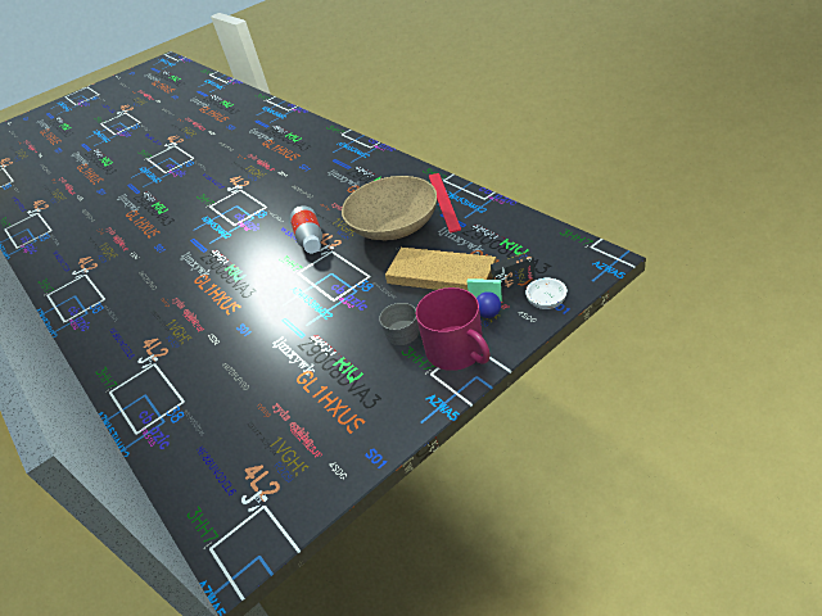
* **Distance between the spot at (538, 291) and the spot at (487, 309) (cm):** 10 centimetres
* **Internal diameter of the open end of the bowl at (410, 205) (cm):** 17 centimetres
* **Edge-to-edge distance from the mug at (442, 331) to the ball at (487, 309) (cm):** 2 centimetres
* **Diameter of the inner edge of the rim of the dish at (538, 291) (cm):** 5 centimetres
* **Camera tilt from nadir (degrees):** 48 degrees
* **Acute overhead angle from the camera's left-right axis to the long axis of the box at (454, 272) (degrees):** 21 degrees
